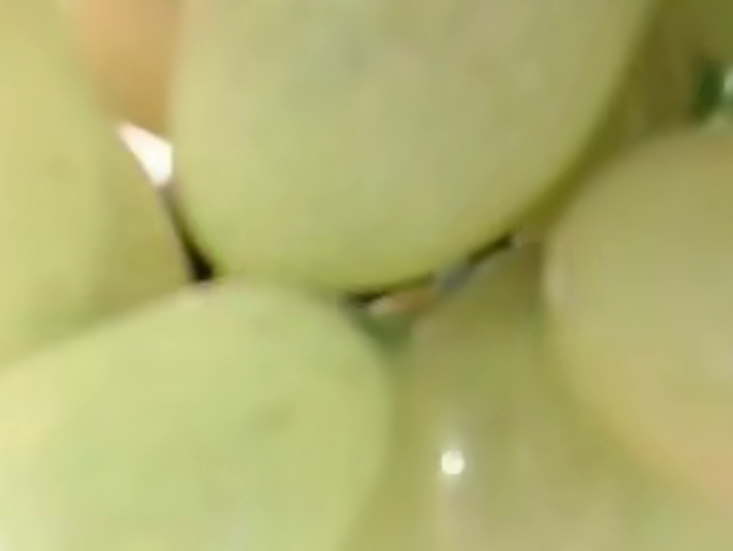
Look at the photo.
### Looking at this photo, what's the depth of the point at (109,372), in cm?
6.4 centimeters

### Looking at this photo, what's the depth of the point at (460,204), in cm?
7.1 centimeters

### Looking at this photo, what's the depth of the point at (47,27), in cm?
6.9 centimeters

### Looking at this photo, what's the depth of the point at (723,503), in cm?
7.0 centimeters

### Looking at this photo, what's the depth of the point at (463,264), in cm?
8.2 centimeters

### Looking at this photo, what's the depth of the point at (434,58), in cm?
6.3 centimeters

